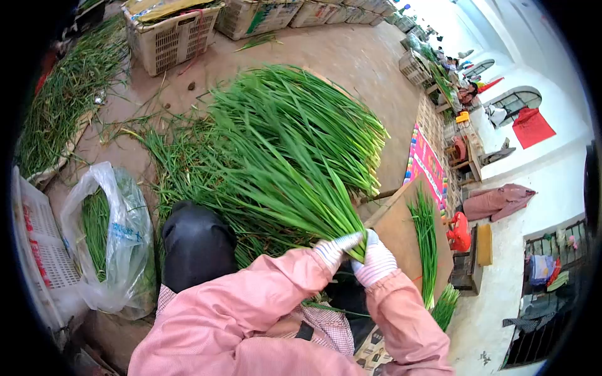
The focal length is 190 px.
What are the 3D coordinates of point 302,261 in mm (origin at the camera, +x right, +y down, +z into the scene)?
(-6, 125, 315)

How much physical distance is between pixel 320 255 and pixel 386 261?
0.441ft

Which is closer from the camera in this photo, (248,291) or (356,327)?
(248,291)

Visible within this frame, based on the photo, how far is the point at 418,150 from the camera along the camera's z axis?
1647 millimetres

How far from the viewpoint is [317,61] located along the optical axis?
124.3 cm

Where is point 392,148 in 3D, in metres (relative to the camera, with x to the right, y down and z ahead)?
(0.688, -0.321, 1.411)

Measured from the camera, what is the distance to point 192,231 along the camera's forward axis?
0.260m

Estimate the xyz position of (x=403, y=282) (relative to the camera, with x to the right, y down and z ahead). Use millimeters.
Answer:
(179, 172, 294)

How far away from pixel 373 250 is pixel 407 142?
152.1cm

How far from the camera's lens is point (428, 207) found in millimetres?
710

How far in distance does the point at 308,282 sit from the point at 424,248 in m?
0.577

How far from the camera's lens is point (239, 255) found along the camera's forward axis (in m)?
0.495

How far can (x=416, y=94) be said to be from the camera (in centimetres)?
225.5

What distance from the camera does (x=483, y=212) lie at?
1605 mm

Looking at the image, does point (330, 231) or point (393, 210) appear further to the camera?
point (393, 210)

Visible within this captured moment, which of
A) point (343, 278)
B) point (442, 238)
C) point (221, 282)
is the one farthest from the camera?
point (442, 238)

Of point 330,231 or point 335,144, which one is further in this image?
point 335,144

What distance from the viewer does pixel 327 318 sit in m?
0.424

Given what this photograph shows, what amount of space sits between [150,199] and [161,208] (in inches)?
3.44

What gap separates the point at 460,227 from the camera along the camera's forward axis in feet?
3.859

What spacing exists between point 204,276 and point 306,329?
23.3 cm

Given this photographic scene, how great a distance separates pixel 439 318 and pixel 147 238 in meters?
2.088

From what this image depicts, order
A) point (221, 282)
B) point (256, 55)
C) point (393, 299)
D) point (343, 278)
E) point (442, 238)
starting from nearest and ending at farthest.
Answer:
point (221, 282), point (393, 299), point (343, 278), point (442, 238), point (256, 55)
